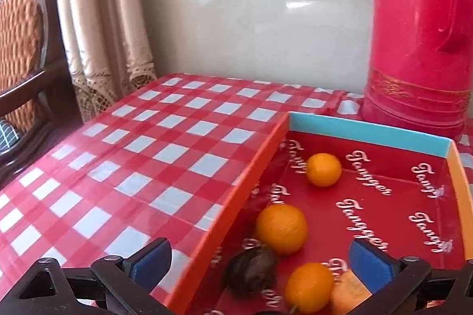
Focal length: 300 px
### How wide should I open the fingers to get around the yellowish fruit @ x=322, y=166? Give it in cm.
3.3 cm

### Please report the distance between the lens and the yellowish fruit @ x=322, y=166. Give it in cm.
26.8 cm

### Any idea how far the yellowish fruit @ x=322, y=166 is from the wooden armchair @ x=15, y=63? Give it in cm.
91.9 cm

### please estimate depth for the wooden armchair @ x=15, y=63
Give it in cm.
62.6 cm

